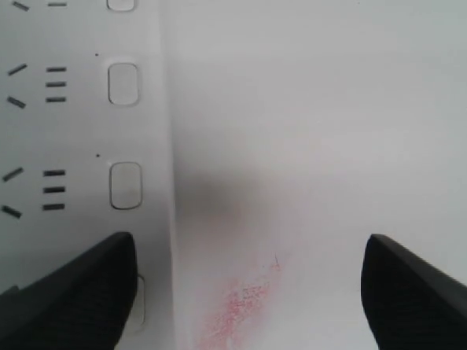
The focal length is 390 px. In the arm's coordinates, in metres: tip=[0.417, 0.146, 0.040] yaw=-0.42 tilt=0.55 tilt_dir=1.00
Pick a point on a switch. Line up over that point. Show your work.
Switch: at (126, 185)
Going straight down, the gripper lands at: (235, 271)
Gap right in the image ≈ -0.044 m
Gap up in the image ≈ 0.033 m
Image right, in the arm's axes = (cos(yaw), sin(yaw)) = (cos(-0.42), sin(-0.42)) = (0.913, -0.408)
Image up, in the arm's axes = (-sin(yaw), cos(yaw)) = (0.408, 0.913)
Move = gap right * image right + gap up * image up = -0.044 * (0.913, -0.408) + 0.033 * (0.408, 0.913) = (-0.027, 0.048) m
New position = tip + move = (0.417, 0.146) + (-0.027, 0.048) = (0.390, 0.194) m
Distance to move = sqrt((-0.027)^2 + 0.048^2) = 0.055 m
Already lined up (within 0.02 m)? 0.055 >= 0.02, so no
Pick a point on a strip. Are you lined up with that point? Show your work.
Strip: at (16, 172)
Going straight down, the gripper lands at: (235, 271)
Gap right in the image ≈ -0.084 m
Gap up in the image ≈ 0.036 m
Image right, in the arm's axes = (cos(yaw), sin(yaw)) = (cos(-0.42), sin(-0.42)) = (0.913, -0.408)
Image up, in the arm's axes = (-sin(yaw), cos(yaw)) = (0.408, 0.913)
Move = gap right * image right + gap up * image up = -0.084 * (0.913, -0.408) + 0.036 * (0.408, 0.913) = (-0.062, 0.067) m
New position = tip + move = (0.417, 0.146) + (-0.062, 0.067) = (0.355, 0.213) m
Distance to move = sqrt((-0.062)^2 + 0.067^2) = 0.091 m
Lined up (within 0.02 m)? 0.091 >= 0.02, so no
